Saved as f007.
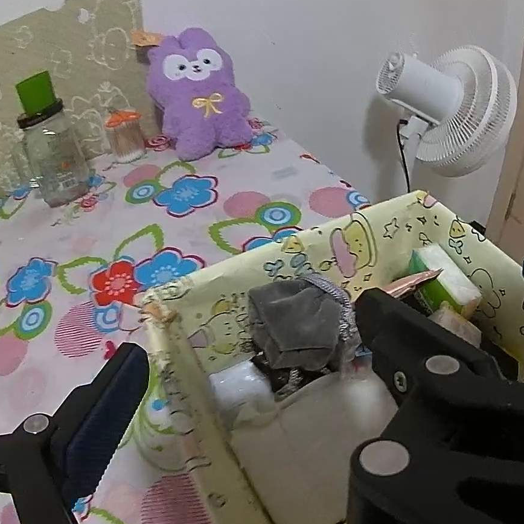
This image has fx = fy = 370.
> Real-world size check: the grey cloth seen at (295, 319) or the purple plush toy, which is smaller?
grey cloth
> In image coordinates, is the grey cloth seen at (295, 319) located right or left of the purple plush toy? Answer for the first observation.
right
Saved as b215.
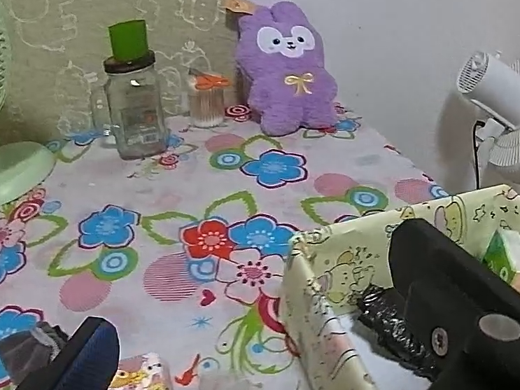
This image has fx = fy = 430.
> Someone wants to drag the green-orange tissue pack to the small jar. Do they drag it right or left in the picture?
left
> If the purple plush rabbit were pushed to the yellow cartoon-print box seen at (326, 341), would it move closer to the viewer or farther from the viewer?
closer
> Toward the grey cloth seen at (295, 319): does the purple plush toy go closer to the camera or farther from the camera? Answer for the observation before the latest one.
closer
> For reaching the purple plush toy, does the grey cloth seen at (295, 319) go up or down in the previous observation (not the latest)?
up
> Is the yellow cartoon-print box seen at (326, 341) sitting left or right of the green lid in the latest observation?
right
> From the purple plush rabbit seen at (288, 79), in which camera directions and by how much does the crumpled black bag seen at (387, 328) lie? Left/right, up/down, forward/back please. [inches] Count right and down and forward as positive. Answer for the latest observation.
(2.7, 10.3, -12.5)
